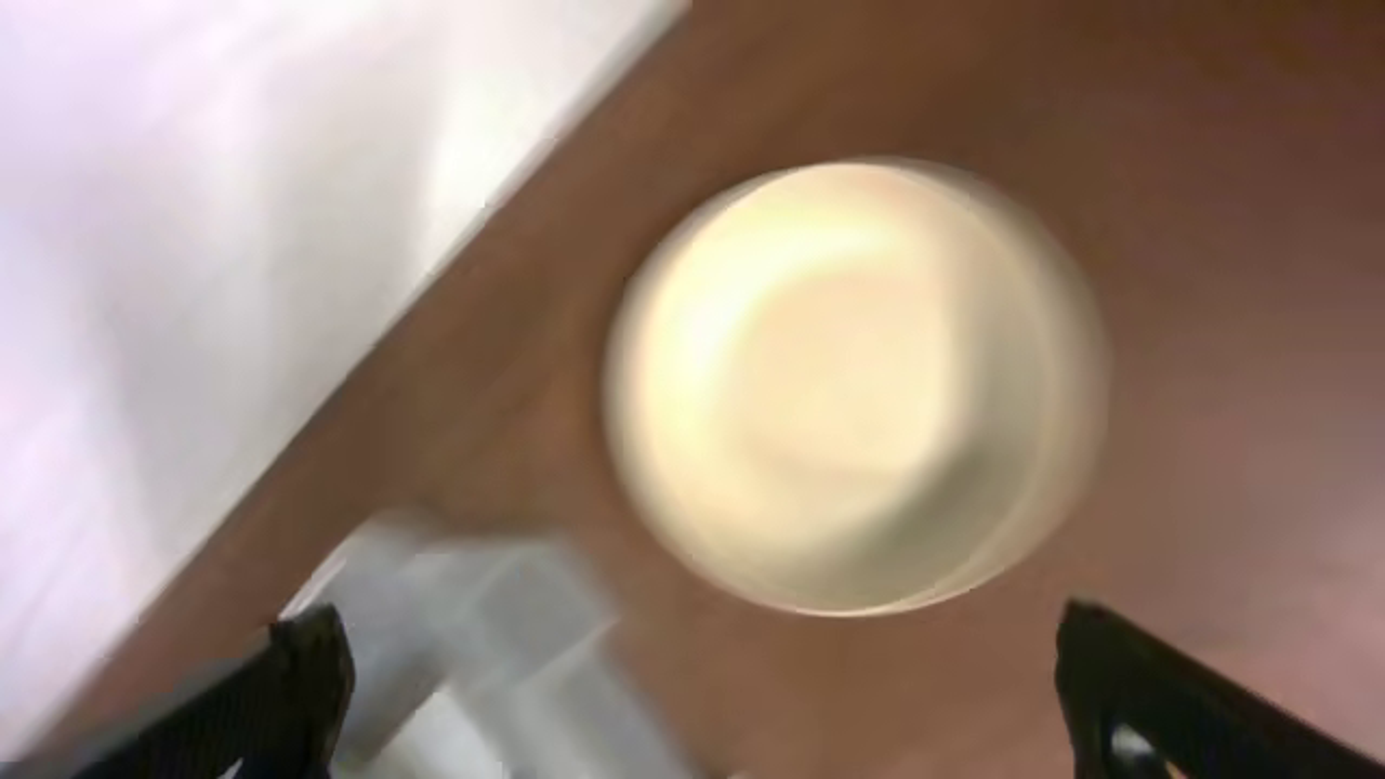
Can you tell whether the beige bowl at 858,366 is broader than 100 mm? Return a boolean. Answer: true
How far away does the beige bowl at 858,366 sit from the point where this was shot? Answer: I'd say 35 cm.
